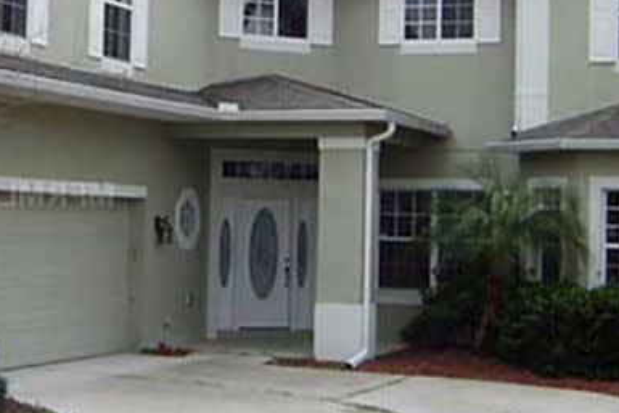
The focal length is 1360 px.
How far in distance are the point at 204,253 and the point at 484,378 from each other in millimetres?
4995

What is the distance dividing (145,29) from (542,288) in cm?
620

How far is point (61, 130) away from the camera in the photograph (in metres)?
16.0

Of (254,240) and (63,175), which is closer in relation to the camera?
(63,175)

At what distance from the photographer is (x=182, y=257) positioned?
19.2 m

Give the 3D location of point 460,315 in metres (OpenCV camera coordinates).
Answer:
(2.08, 1.51, 18.91)

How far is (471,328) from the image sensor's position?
1906cm

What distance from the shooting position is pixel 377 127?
1737 cm

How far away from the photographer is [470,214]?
17828mm

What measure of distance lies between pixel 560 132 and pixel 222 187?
16.2 ft

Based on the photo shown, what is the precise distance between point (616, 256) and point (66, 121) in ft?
23.7

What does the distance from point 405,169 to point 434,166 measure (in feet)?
1.44

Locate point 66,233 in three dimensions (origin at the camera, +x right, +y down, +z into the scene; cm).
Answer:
(-297, 33, 1652)

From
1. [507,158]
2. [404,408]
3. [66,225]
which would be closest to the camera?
[404,408]

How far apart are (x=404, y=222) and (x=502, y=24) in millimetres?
3250

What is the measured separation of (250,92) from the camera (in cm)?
1864

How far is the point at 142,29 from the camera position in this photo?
18.0 m

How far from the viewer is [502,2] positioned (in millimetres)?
19886

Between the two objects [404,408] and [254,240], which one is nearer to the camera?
[404,408]

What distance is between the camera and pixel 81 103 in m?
15.4

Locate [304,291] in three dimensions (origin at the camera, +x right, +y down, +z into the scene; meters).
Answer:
(-0.08, 1.34, 21.47)

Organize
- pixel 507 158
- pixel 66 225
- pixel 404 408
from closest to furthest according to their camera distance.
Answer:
pixel 404 408, pixel 66 225, pixel 507 158

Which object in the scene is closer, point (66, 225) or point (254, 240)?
point (66, 225)
